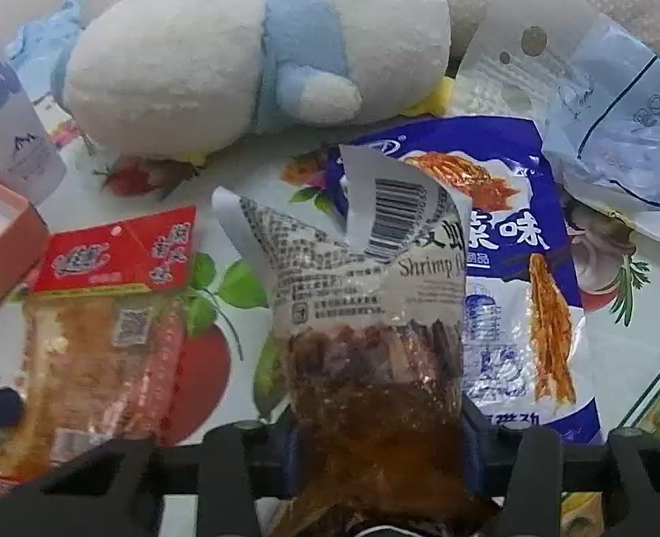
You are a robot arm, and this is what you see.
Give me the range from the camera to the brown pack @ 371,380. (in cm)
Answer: Estimated at 10.9 cm.
